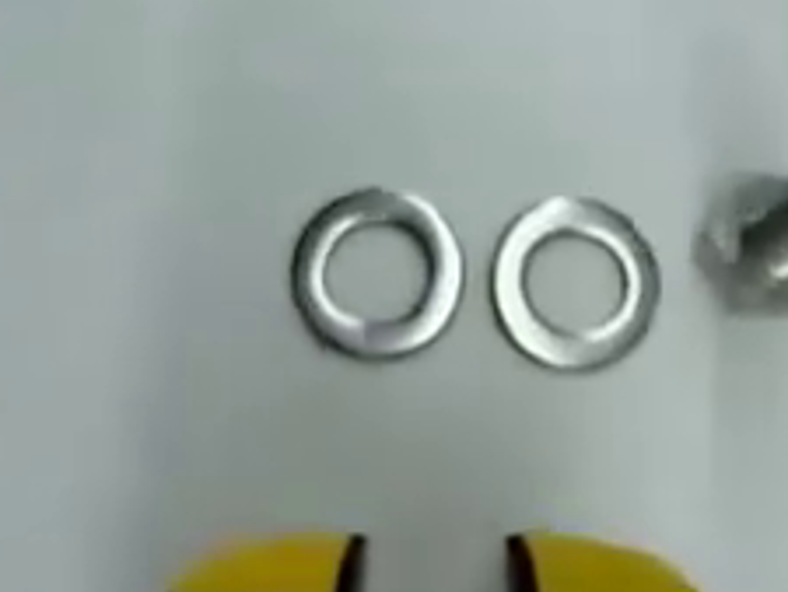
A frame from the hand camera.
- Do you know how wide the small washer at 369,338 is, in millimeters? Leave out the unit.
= 35
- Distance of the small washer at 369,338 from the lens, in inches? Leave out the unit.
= 5.8
